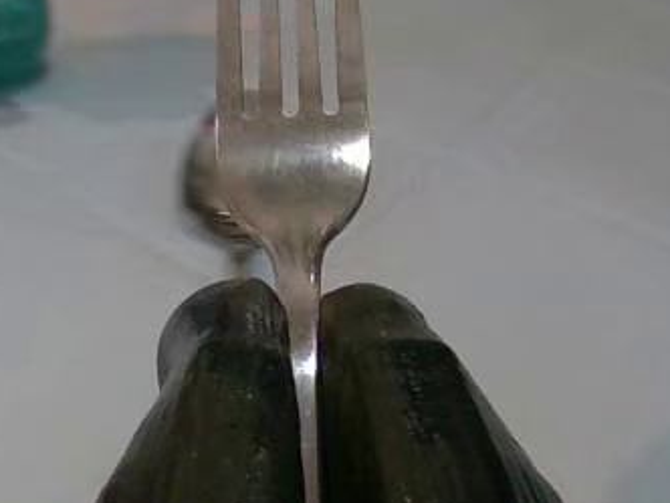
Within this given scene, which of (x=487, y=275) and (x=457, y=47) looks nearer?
(x=487, y=275)

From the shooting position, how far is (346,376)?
0.076 m

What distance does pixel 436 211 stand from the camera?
0.897 feet

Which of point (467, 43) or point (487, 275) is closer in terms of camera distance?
point (487, 275)

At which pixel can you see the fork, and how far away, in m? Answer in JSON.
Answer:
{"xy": [295, 160], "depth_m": 0.121}

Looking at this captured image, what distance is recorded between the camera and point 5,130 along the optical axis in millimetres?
318

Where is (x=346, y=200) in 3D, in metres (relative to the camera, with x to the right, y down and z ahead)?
(0.001, -0.007, 0.119)

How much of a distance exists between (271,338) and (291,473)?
0.063ft

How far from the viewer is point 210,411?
6.8 centimetres

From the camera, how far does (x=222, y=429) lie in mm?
66

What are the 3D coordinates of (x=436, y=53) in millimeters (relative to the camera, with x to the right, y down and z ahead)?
(46, -92, 393)

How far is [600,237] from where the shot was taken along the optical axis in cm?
26.3

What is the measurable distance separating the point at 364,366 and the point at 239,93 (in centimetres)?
6.6

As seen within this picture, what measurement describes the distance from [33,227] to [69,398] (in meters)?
0.084

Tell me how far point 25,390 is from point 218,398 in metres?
0.146

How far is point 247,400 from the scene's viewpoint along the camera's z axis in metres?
0.069

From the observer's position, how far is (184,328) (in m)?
0.093

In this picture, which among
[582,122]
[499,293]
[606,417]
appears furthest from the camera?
[582,122]
